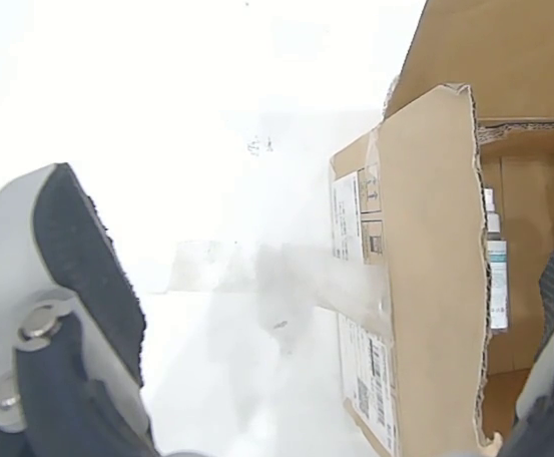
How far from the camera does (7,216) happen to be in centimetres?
9.8

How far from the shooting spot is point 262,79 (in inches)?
17.85

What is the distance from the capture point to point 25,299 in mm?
91

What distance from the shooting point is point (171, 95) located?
0.443m

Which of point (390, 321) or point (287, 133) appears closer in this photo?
point (390, 321)

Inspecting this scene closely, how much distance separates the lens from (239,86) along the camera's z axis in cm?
45.1

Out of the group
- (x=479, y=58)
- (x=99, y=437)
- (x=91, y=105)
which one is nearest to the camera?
(x=99, y=437)

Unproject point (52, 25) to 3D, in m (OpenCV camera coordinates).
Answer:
(-0.203, -0.182, 0.430)

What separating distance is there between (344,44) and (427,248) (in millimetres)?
303

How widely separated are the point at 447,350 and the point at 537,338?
1.082ft

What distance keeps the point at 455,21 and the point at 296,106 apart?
0.769 ft

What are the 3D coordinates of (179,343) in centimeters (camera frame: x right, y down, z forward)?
(-8.6, 10.2, 44.8)

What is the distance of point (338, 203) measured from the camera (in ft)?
1.371

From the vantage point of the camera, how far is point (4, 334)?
0.297ft

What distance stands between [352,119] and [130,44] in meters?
0.220

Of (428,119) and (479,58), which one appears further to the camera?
(479,58)

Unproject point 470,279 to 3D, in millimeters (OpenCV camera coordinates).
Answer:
(80, 21, 193)

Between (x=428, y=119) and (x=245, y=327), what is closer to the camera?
(x=428, y=119)

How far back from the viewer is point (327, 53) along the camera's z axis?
46.0cm

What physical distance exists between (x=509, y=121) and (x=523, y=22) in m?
0.091

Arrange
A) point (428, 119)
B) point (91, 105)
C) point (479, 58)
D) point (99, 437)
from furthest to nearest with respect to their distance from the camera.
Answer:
point (91, 105) > point (479, 58) > point (428, 119) > point (99, 437)

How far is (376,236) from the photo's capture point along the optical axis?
0.305m
